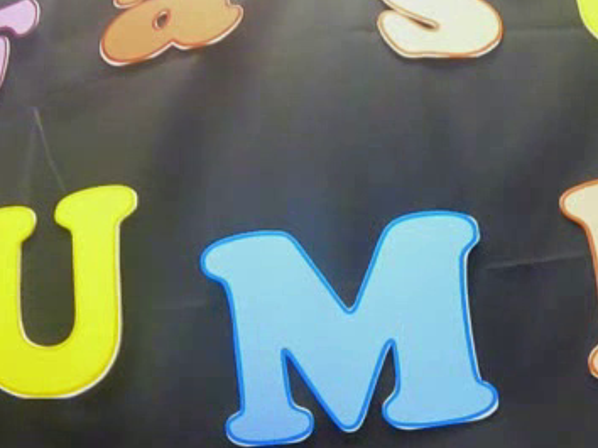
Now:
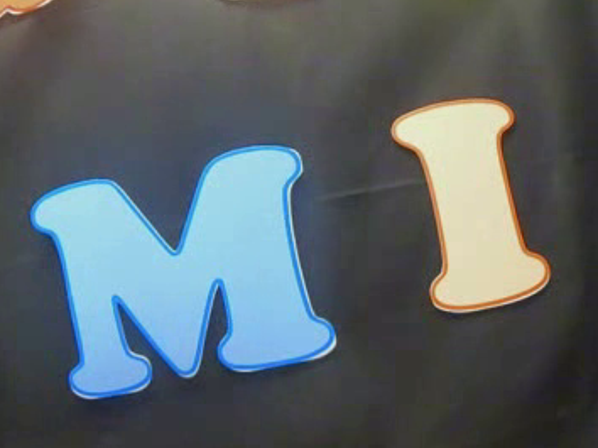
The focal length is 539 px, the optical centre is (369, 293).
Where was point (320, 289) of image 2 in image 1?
[487, 354]
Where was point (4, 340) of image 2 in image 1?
[159, 381]
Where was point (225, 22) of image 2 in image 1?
[398, 80]
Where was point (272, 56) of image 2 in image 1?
[450, 120]
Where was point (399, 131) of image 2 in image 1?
[567, 203]
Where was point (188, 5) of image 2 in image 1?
[359, 58]
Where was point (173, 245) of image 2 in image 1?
[348, 304]
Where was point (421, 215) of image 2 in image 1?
[585, 287]
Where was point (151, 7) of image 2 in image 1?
[322, 56]
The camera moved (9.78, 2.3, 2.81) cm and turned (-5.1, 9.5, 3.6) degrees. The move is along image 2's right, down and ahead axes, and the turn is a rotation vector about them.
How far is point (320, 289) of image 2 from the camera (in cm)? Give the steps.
In image 1: (487, 354)
Lens distortion: too large to triangulate
Depth by eye ≈ 61.6 cm
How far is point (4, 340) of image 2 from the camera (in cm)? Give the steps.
In image 1: (159, 381)
Lens distortion: too large to triangulate
Depth by eye ≈ 55.8 cm
